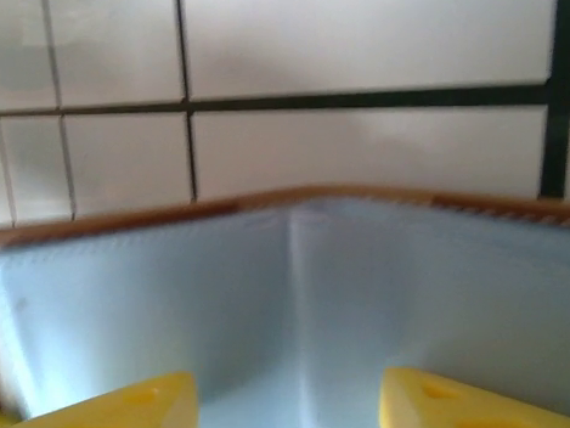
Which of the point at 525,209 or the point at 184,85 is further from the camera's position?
the point at 184,85

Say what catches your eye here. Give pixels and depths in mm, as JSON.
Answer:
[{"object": "blue-grey inner pockets", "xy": [291, 299], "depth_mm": 107}]

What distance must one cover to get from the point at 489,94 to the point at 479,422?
0.169 ft

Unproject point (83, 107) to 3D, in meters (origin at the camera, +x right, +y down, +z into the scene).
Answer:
(-0.082, -0.043, 0.193)

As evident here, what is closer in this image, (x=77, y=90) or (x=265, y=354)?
(x=265, y=354)

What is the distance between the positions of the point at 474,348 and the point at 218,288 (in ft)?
0.164

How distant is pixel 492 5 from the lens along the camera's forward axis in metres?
0.077

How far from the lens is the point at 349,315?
100 millimetres

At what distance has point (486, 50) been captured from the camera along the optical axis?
0.079 metres

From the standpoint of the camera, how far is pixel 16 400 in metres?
0.090

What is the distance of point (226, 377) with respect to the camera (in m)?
0.103

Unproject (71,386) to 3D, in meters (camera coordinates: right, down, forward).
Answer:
(-0.042, 0.033, 0.092)

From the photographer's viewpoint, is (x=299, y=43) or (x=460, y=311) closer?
(x=460, y=311)

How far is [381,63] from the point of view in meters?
0.093

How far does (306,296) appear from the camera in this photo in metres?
0.106

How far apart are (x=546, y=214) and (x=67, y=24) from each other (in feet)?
0.611

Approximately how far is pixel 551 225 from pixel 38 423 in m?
0.083

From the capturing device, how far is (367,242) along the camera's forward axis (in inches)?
3.66
